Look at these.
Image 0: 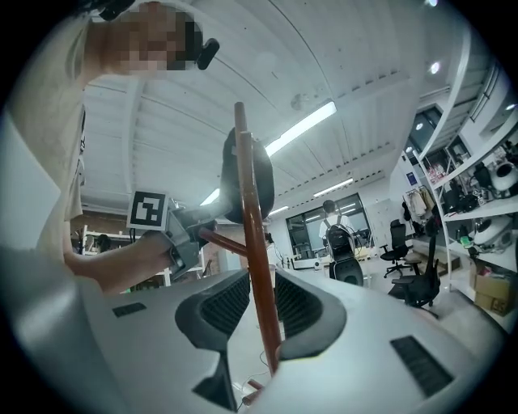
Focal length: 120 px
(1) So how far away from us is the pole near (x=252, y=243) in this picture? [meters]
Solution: 0.2
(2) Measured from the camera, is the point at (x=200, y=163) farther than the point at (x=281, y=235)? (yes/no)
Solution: No
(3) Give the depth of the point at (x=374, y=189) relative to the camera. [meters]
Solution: 3.5
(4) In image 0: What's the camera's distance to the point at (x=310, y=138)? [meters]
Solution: 1.9
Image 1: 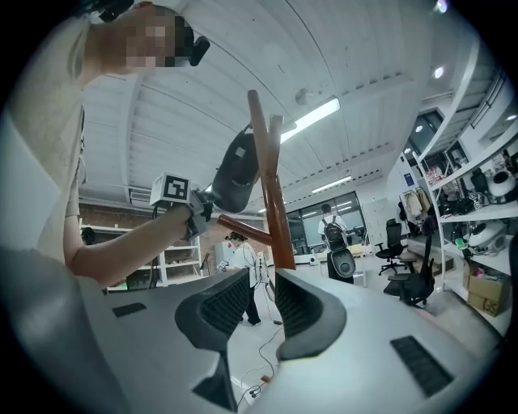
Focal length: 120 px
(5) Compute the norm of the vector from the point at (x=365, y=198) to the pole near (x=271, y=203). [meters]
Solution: 5.1
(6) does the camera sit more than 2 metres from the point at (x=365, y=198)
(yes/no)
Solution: Yes
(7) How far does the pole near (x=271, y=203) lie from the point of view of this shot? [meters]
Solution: 0.2
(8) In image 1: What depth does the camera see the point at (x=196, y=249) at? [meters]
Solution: 3.2
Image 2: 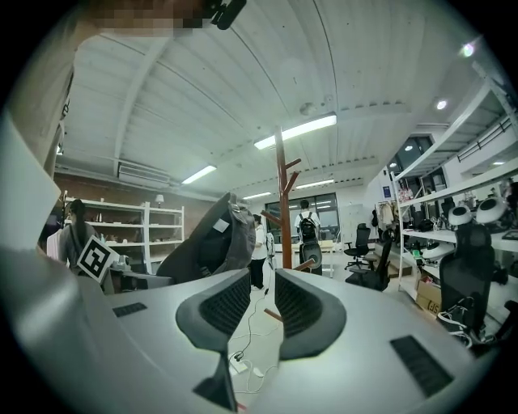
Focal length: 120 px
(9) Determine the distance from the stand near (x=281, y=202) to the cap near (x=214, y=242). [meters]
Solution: 0.3
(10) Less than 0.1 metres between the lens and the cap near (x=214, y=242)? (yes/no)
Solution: No
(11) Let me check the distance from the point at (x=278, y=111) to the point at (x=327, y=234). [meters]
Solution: 5.0
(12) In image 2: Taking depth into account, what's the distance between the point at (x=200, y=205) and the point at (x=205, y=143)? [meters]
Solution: 2.8
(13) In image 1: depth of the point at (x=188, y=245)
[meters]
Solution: 3.4
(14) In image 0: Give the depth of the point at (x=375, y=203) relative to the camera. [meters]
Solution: 3.3
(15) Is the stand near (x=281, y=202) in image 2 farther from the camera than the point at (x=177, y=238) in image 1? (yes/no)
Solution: Yes
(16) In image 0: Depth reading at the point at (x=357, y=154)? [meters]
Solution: 2.4
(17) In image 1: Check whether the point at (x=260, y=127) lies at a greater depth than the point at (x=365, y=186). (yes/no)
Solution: No
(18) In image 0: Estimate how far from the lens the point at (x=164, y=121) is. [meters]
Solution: 1.1
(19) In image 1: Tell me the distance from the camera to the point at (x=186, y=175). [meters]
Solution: 2.3
